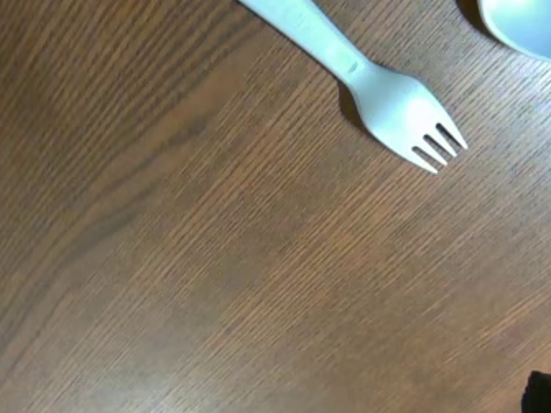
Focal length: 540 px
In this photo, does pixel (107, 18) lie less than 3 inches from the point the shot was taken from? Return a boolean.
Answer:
false
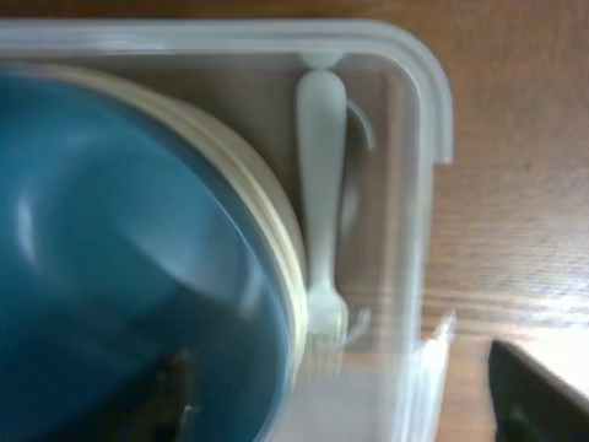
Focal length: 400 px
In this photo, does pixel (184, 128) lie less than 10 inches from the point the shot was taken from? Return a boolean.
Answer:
true
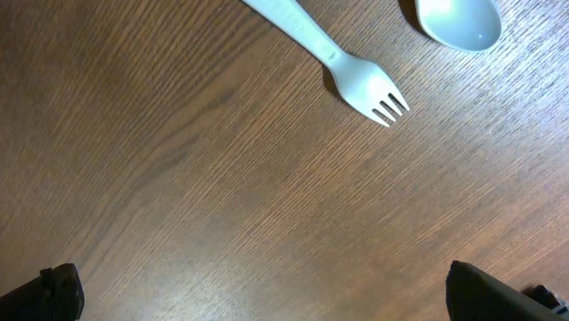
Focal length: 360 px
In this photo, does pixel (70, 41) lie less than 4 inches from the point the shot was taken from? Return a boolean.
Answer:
false
